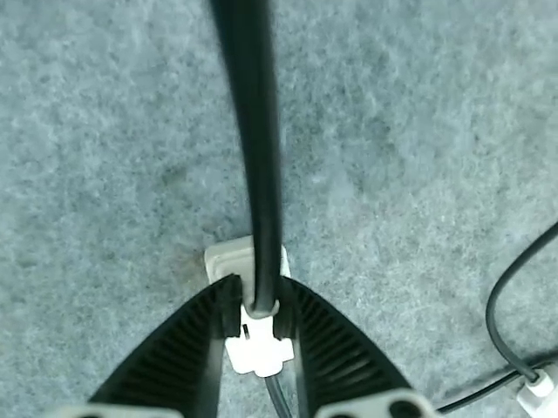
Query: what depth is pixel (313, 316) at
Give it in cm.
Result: Depth: 10.5 cm.
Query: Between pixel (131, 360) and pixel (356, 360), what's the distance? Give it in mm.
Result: Straight line: 51 mm.
